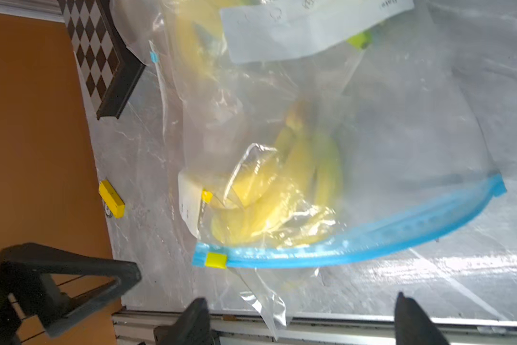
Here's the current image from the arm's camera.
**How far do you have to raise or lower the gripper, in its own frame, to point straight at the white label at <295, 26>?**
up 4.6 cm

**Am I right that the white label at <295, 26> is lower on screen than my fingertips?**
no

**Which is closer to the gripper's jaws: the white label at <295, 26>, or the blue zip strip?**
blue zip strip

